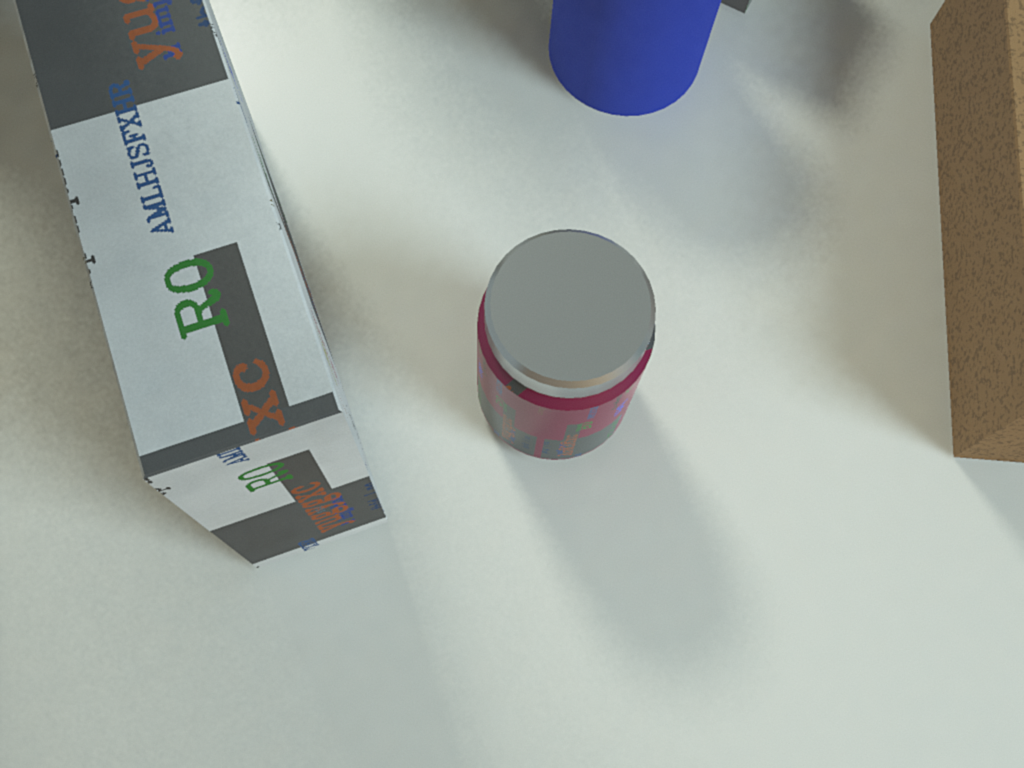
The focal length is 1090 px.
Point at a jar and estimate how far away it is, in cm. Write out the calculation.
Pixel: (563, 342)
Opposite edges: (477, 344), (653, 344)
Size in pixels = 653 - 477 = 176 px
Physical size ~ 6.4 cm
Depth = focal length * physical size / size in pixels = 1090 * 6.4 / 176 = 39.6 cm
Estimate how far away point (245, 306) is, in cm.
31.2
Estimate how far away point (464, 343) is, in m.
0.48
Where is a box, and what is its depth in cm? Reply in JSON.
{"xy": [197, 276], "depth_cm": 31.4}
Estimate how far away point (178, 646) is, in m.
0.44
